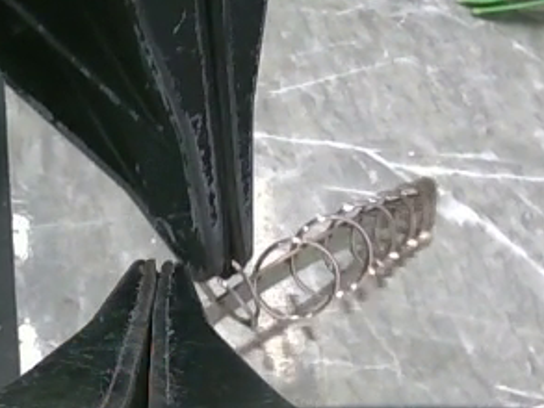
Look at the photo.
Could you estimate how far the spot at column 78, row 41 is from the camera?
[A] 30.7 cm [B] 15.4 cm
B
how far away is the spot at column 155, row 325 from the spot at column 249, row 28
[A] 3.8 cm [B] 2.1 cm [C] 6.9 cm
C
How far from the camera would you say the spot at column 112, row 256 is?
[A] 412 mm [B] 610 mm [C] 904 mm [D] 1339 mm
A
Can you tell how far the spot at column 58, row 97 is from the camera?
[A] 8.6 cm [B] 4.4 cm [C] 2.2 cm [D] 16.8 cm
D
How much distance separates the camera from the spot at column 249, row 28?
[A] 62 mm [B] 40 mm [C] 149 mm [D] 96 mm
C
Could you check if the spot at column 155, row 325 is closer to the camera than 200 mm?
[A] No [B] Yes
B
